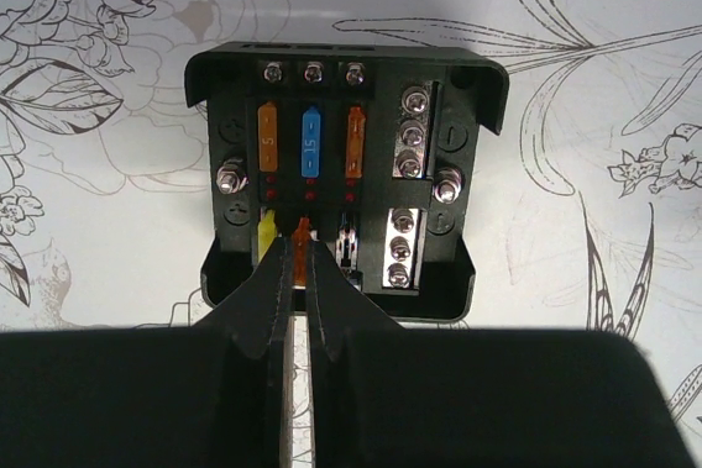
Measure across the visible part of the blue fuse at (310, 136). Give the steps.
True span ≈ 2.1 cm
Edges: (310, 106), (310, 177)
Span in pixels = 177 − 106 = 71 px
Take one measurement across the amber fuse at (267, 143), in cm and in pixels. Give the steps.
True span ≈ 2.1 cm
Edges: (266, 103), (268, 172)
Span in pixels = √((268 − 266)² + (172 − 103)²) = 69 px
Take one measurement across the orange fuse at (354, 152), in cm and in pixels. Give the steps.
True span ≈ 2.2 cm
Edges: (353, 179), (357, 107)
Span in pixels = √((357 − 353)² + (179 − 107)²) = 72 px
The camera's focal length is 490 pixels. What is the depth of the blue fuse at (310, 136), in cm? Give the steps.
Depth = focal length × true span ÷ span in pixels = 490 × 2.1 ÷ 71 = 14.5 cm
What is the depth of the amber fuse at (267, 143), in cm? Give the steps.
Depth = focal length × true span ÷ span in pixels = 490 × 2.1 ÷ 69 = 14.9 cm
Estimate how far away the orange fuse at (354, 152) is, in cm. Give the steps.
Depth = focal length × true span ÷ span in pixels = 490 × 2.2 ÷ 72 = 15.0 cm
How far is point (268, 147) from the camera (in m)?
0.145
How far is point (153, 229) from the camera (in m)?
0.191
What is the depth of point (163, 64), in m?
0.166
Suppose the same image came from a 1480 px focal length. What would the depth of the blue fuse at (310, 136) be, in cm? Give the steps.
Depth = focal length × true span ÷ span in pixels = 1480 × 2.1 ÷ 71 = 43.8 cm
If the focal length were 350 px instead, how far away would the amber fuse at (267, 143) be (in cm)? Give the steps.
Depth = focal length × true span ÷ span in pixels = 350 × 2.1 ÷ 69 = 10.7 cm
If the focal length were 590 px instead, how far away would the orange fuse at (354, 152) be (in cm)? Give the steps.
Depth = focal length × true span ÷ span in pixels = 590 × 2.2 ÷ 72 = 18.0 cm
